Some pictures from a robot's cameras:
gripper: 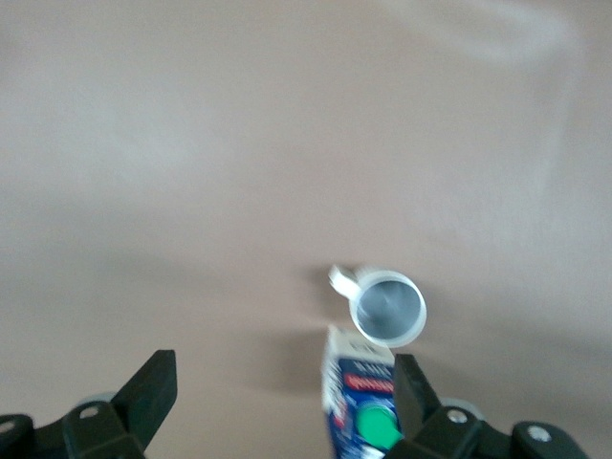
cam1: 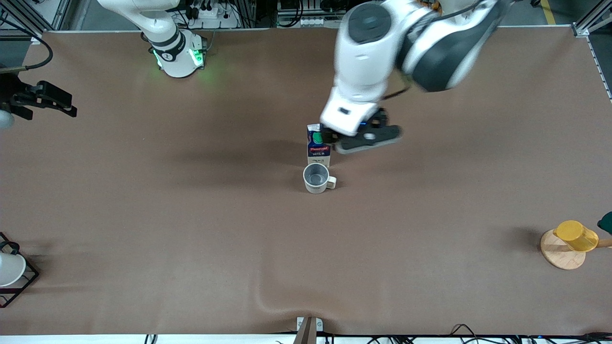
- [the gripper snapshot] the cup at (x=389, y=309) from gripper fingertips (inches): 15
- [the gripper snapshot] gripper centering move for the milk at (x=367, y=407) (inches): right 3, down 5
